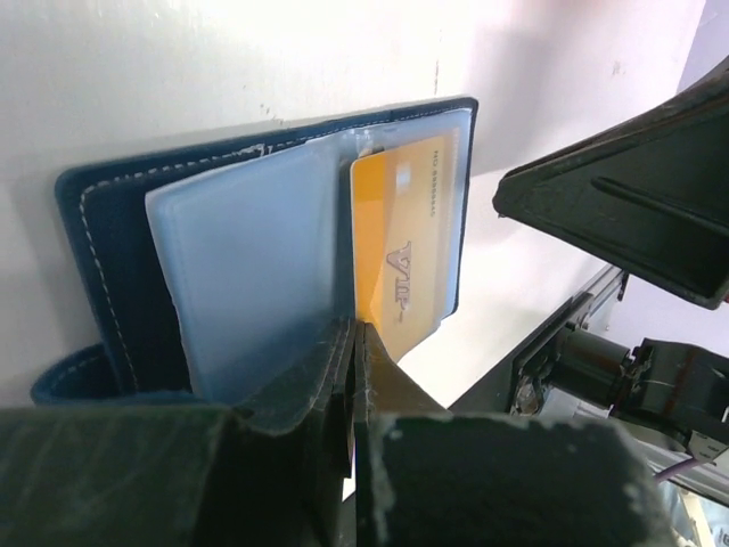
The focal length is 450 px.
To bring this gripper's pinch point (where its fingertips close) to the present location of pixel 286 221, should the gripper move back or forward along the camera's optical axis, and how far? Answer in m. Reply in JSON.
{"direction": "back", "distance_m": 0.032}

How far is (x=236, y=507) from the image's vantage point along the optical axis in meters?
0.037

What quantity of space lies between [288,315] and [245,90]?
0.060 meters

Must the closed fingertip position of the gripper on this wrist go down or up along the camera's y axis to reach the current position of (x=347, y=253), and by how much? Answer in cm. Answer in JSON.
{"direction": "up", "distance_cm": 2.4}

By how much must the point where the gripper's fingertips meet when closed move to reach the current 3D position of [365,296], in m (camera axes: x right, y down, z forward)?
(0.003, -0.010, 0.004)

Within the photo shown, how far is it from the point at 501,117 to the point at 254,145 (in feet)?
0.466

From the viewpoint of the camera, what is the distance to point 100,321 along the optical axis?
93 mm

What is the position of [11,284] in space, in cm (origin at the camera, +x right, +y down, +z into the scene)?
(-6.8, 0.1, 8.4)

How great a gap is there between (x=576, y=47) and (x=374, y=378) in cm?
25.3

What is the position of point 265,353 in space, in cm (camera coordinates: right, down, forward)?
(-2.9, 2.1, 12.3)

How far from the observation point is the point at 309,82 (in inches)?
4.78

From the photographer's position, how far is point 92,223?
87 millimetres

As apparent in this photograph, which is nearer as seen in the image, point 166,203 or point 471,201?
point 166,203

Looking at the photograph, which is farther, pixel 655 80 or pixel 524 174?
pixel 655 80

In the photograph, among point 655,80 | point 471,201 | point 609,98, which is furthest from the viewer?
point 655,80

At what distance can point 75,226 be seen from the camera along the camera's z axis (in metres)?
0.085

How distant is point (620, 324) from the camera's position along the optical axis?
26.97 inches

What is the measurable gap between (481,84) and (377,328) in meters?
0.113

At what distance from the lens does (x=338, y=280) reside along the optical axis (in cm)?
14.1

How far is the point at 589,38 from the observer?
0.263 metres

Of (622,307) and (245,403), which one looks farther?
(622,307)

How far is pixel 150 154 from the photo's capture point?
0.095 metres

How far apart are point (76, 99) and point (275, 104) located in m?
0.046

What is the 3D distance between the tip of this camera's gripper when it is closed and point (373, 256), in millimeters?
24

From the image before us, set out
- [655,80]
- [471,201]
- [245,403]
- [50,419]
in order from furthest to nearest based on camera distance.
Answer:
[655,80] > [471,201] > [245,403] > [50,419]

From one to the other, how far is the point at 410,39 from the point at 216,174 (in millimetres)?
87

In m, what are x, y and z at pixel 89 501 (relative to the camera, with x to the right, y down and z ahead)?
(-0.019, 0.015, 0.030)
